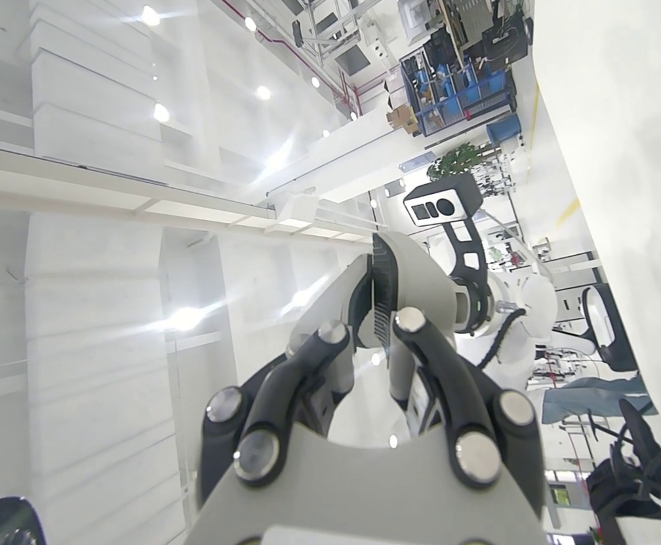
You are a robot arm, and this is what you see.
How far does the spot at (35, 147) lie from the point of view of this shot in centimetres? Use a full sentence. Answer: The camera sees the spot at (35, 147) at a depth of 331 cm.
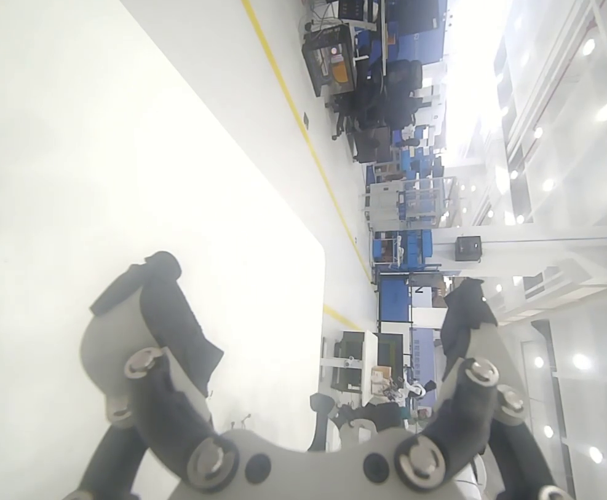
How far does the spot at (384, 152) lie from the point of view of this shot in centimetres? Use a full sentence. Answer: The camera sees the spot at (384, 152) at a depth of 441 cm.
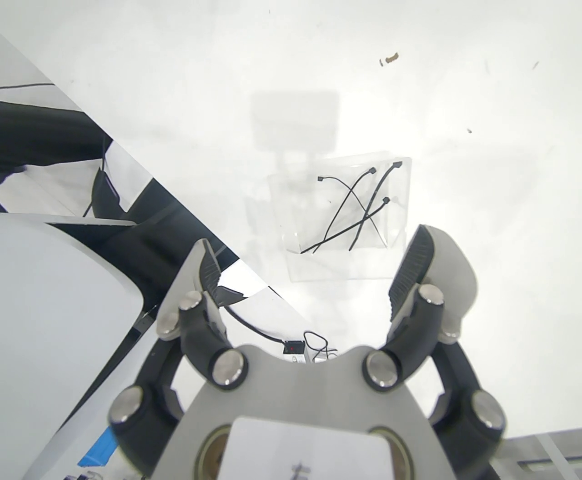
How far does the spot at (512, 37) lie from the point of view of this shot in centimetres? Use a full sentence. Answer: The camera sees the spot at (512, 37) at a depth of 13 cm.
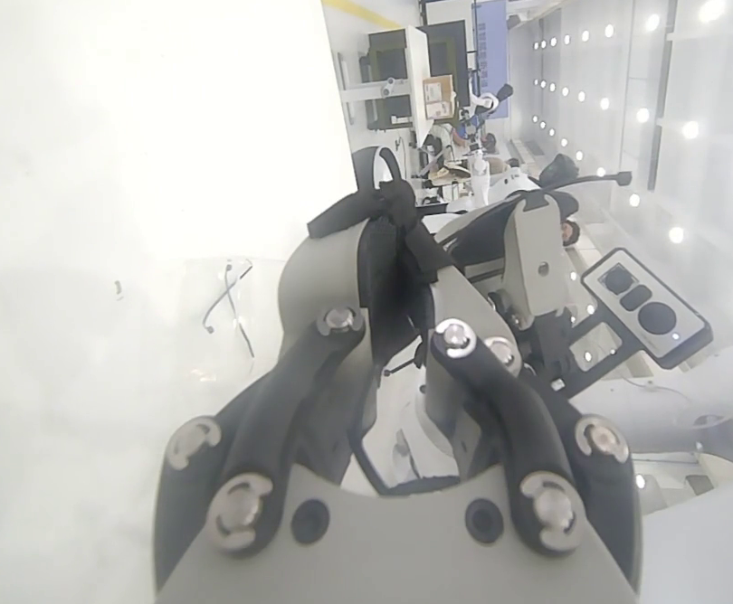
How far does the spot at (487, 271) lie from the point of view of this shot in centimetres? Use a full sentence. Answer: The camera sees the spot at (487, 271) at a depth of 17 cm.
